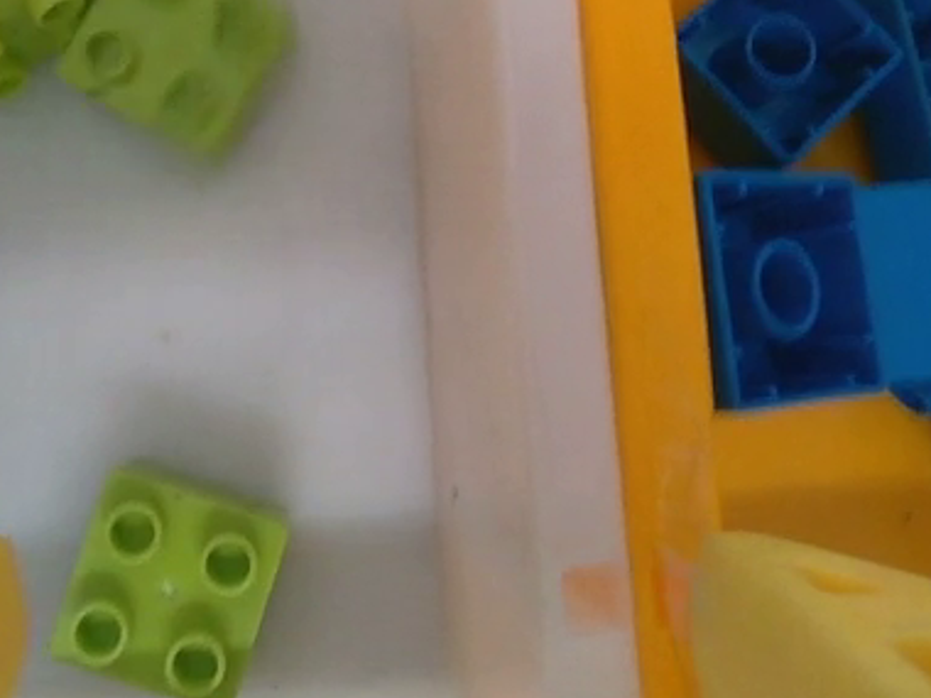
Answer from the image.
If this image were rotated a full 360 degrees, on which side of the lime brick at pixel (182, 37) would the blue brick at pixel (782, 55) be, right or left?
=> Right.
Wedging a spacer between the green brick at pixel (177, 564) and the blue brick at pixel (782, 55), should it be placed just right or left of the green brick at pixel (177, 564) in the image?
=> Right.
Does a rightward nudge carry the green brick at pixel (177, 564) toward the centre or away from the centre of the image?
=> Toward the centre.
